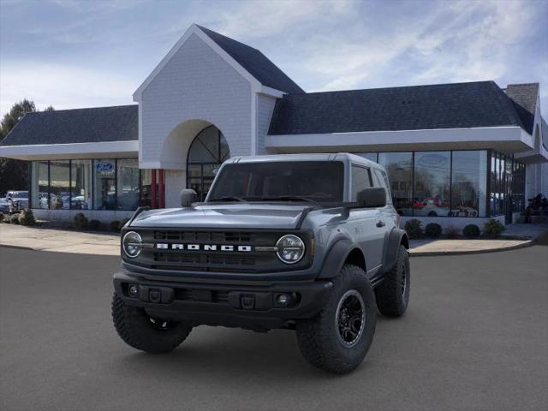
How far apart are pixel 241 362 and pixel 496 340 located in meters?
2.98

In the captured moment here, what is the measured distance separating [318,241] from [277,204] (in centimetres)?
105

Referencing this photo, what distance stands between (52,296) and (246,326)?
575 cm

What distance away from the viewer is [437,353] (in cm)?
599

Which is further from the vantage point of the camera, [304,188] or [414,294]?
[414,294]

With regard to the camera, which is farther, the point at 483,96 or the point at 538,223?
the point at 538,223

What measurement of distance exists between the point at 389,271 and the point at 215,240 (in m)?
3.14

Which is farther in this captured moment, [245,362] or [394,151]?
[394,151]

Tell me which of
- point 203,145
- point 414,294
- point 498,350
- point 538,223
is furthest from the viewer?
point 538,223

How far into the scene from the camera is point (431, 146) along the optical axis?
71.9 feet

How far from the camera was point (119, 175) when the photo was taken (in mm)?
28141

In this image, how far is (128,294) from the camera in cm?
532

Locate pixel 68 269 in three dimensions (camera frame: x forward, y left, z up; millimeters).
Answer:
(13117, 4673, -1453)

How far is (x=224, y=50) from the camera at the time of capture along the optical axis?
73.7 ft

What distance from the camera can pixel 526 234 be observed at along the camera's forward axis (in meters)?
21.2

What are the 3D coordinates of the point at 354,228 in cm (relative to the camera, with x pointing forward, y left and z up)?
(591, -83, -23)

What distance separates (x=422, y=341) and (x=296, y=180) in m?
2.30

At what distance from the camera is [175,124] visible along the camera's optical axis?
2372 centimetres

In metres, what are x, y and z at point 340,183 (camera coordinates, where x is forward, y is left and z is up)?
(6.31, -0.73, 0.24)

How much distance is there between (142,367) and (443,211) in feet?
62.0

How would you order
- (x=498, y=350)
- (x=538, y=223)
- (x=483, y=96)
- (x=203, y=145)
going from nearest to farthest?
1. (x=498, y=350)
2. (x=483, y=96)
3. (x=203, y=145)
4. (x=538, y=223)

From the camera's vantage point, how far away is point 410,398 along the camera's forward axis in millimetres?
4645

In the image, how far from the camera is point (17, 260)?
1499 centimetres
